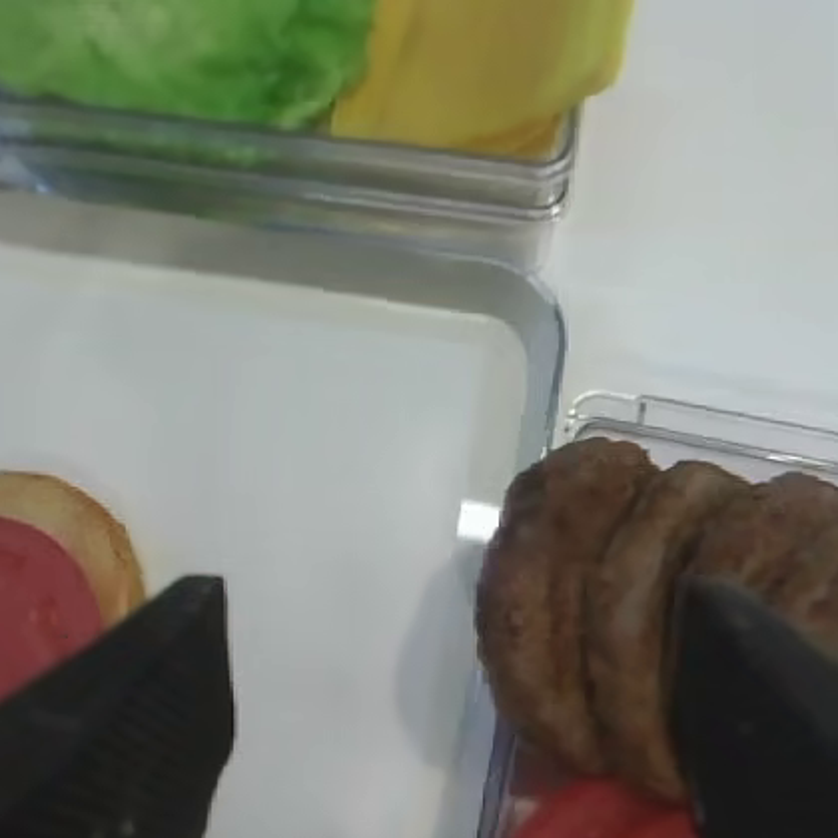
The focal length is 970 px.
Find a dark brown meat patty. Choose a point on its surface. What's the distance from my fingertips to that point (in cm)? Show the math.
Where the fingertips would meet: at (453, 648), depth ≈ 12.2 cm
Dark brown meat patty: at (751, 543), depth ≈ 24.0 cm
Ahead = object depth - fingertip depth = 24.0 - 12.2 = 11.8 cm
Right of the fingertips ≈ 7.3 cm
Down from the fingertips ≈ -0.2 cm
Total distance = √(ahead² + right² + down²) = √(11.8² + 7.3² + (-0.2)²) = 13.9 cm
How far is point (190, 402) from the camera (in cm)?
32.5
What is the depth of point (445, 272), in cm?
32.0
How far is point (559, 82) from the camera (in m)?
0.272
